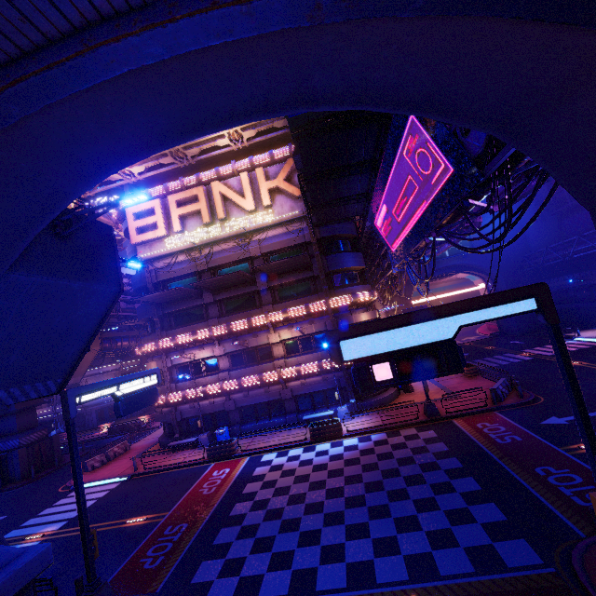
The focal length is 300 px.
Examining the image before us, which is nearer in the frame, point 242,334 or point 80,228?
point 80,228

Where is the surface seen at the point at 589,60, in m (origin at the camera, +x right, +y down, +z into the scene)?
(3.66, -2.98, 3.74)

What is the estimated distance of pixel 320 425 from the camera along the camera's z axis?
20609mm

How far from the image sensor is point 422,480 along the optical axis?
13.1 metres

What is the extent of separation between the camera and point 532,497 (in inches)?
418

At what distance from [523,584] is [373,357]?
7.10 m

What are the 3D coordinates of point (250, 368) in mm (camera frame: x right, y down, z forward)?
(-4009, 5994, 25406)

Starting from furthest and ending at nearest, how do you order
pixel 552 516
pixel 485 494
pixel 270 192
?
1. pixel 270 192
2. pixel 485 494
3. pixel 552 516

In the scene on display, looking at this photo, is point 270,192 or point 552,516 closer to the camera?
point 552,516

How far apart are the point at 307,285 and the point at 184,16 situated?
2285 cm

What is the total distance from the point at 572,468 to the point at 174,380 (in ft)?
87.0

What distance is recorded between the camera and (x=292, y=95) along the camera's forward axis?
5.68 metres

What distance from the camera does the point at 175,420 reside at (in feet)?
84.3

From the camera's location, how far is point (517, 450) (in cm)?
1380

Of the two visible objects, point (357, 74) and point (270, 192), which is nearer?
point (357, 74)

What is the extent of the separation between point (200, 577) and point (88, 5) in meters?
14.9

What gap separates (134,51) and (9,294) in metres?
8.12

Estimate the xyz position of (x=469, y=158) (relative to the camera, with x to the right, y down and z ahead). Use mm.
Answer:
(5315, -4307, 9219)

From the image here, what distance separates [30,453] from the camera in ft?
92.2

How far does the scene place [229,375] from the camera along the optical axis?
84.1 feet

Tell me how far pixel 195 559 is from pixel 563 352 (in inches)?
558

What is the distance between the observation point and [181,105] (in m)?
5.52

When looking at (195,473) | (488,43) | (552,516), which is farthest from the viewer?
(195,473)
